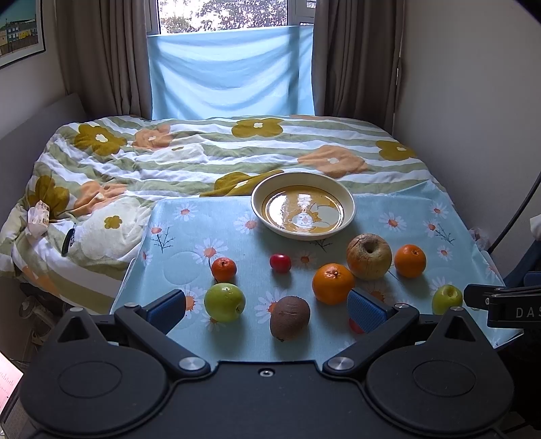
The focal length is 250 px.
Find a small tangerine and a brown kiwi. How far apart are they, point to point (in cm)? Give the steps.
Small tangerine: at (223, 269), depth ≈ 36.7 cm
Brown kiwi: at (289, 316), depth ≈ 30.0 cm
Gap across the image ≈ 10.5 cm
Depth gap = 36.7 - 30.0 = 6.7 cm
Straight-line distance = sqrt(gap across the image^2 + depth gap^2) = sqrt(10.5^2 + 6.7^2) = 12.5 cm
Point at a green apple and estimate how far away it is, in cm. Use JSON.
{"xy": [224, 302], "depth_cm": 30.7}
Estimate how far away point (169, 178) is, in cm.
94.9
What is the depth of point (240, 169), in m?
0.97
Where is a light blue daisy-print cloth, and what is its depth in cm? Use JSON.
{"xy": [189, 243], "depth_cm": 44.0}
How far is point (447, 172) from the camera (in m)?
0.97
